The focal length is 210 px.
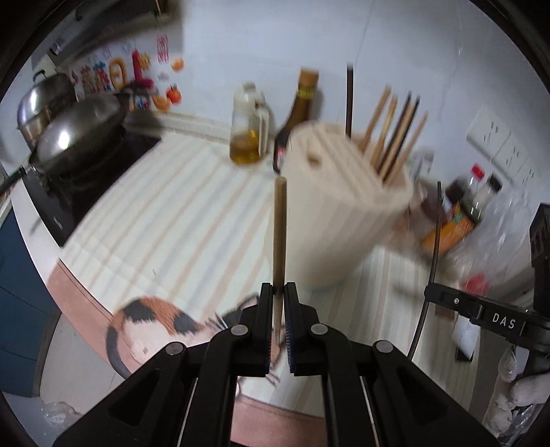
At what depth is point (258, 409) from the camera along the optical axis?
0.703ft

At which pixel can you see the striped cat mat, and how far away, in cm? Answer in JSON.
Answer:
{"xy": [165, 220], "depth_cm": 35.9}

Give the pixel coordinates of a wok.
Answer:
[79, 134]

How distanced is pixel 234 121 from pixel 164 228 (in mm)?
255

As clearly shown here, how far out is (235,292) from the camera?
0.308m

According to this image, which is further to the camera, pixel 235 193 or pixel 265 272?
pixel 235 193

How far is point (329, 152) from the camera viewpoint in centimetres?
20.0

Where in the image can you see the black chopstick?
(436,234)

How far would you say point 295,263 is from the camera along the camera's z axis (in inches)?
10.70

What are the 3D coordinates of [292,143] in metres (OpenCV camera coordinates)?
(0.017, -0.089, 0.195)

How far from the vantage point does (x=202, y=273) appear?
1.040ft

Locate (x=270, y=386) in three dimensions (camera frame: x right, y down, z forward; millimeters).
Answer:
(-8, 215, 236)

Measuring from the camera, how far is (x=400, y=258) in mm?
384

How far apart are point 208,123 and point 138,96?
0.314 meters

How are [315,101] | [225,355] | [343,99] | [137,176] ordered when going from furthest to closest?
[137,176] > [315,101] > [343,99] > [225,355]

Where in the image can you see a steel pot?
(41, 103)

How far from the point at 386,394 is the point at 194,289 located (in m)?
0.306

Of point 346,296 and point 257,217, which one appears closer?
point 346,296

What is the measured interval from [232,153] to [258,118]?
119mm

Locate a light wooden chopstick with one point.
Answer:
[279,234]

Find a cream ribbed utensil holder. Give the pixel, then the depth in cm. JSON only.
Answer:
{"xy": [347, 213], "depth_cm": 17.2}

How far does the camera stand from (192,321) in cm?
27.3

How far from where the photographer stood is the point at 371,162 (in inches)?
8.72
